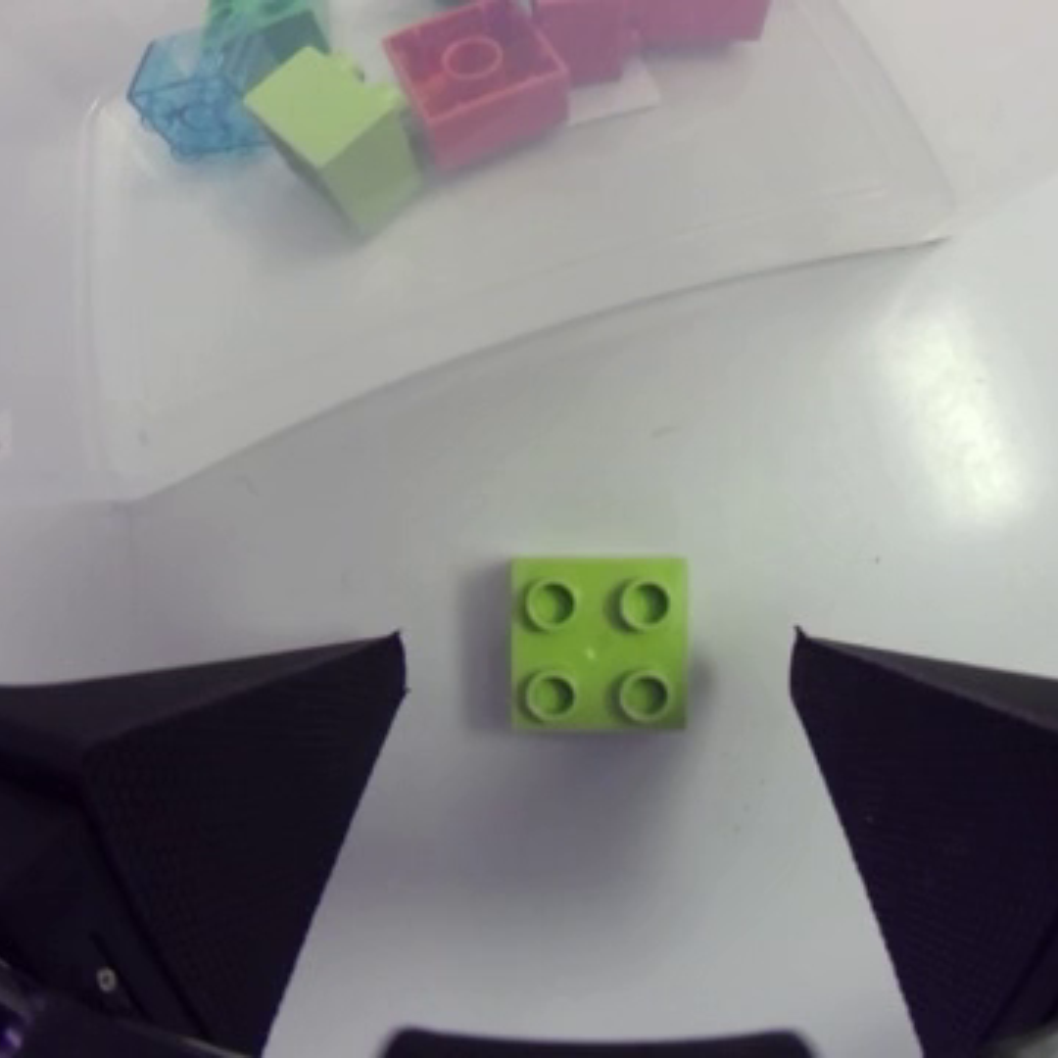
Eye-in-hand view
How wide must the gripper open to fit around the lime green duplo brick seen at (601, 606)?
Best guess: 3.0 cm.
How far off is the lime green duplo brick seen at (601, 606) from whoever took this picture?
The camera is 11.3 cm from the lime green duplo brick seen at (601, 606).
